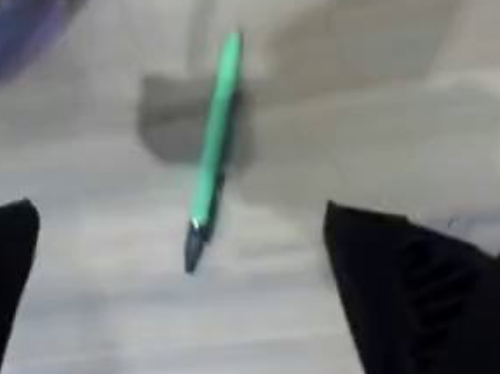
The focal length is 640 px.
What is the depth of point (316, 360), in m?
0.388
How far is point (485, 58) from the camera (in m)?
0.330
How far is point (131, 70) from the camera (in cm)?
36.2
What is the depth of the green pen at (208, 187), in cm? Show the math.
True size ≈ 14.5 cm
Opposite edges: (192, 274), (237, 33)
Apparent size = √((237 − 192)² + (274 − 33)²) = 245 px
Distance from the camera = focal length × true size ÷ apparent size = 640 × 14.5 ÷ 245 = 37.9 cm
